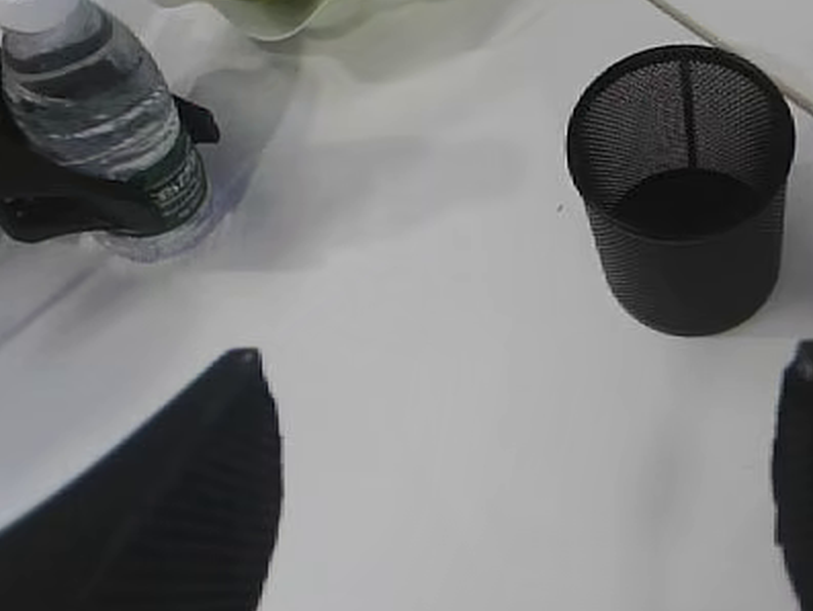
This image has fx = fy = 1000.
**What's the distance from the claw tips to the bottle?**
around 34.8 cm

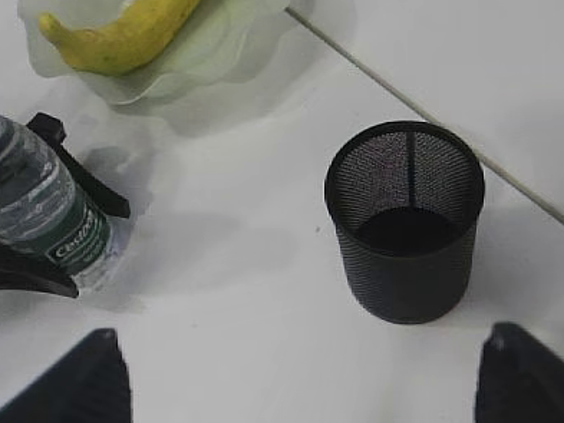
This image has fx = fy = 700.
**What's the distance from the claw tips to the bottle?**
around 32.1 cm

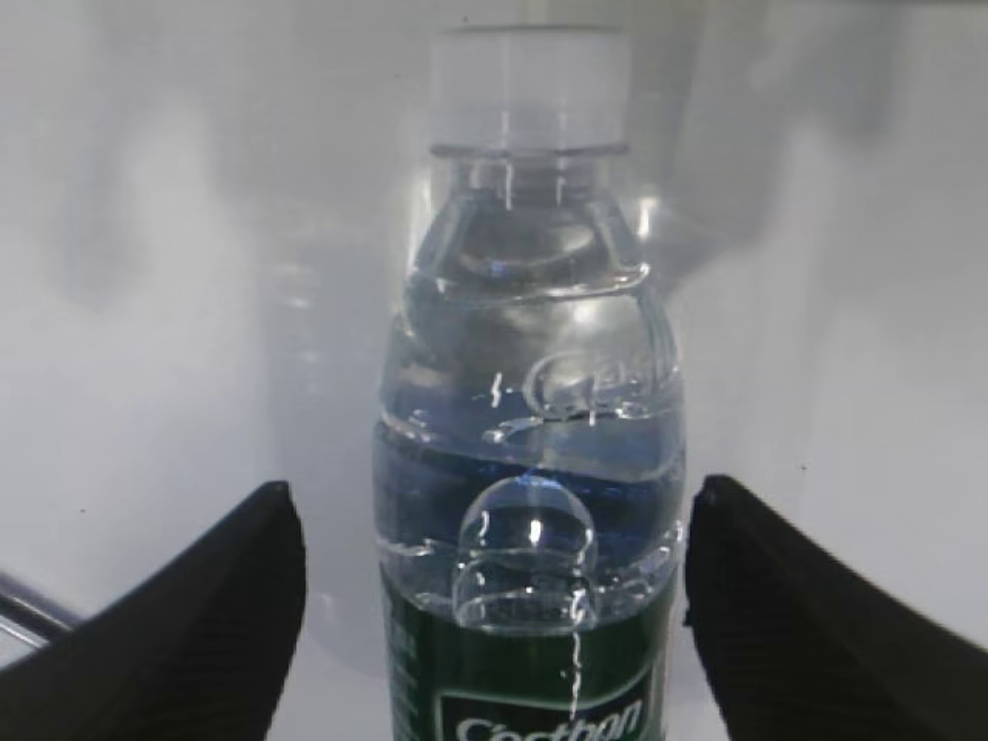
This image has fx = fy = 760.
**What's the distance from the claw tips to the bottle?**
around 1.3 cm

